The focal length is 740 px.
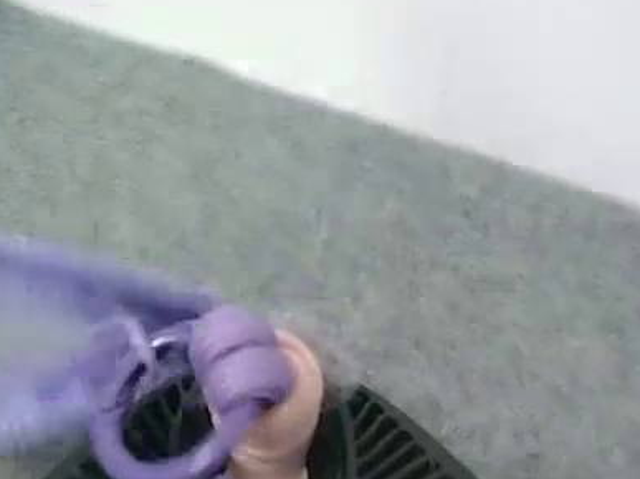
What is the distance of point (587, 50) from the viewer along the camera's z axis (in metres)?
0.370

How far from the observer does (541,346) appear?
341 millimetres

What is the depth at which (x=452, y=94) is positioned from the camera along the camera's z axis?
0.420m

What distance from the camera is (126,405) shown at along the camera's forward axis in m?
0.108

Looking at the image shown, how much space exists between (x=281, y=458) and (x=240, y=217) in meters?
0.278

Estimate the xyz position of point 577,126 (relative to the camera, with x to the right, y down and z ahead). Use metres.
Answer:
(0.137, -0.060, 0.399)

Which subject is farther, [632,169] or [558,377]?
[632,169]

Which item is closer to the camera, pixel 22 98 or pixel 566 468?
pixel 566 468

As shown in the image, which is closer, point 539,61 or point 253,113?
point 539,61

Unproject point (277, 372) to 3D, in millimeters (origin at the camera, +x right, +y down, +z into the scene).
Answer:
(-6, 19, 107)

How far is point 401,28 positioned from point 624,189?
0.495ft

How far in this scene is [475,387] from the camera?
0.324 m

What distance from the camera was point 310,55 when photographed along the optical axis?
0.446m

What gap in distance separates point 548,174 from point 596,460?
178 millimetres

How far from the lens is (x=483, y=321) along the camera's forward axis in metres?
0.350

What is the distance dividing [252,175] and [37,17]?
226mm

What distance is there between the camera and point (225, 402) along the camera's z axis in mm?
104

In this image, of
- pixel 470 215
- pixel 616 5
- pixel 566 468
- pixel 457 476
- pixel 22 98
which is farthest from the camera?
pixel 22 98

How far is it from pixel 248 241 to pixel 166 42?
0.185m

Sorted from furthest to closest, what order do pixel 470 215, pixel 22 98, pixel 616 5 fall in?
pixel 22 98
pixel 470 215
pixel 616 5

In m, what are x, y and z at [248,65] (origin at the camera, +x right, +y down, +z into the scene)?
(-0.045, -0.110, 0.472)

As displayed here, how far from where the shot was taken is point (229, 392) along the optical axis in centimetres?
10.4

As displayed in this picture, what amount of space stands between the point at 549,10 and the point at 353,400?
0.302m
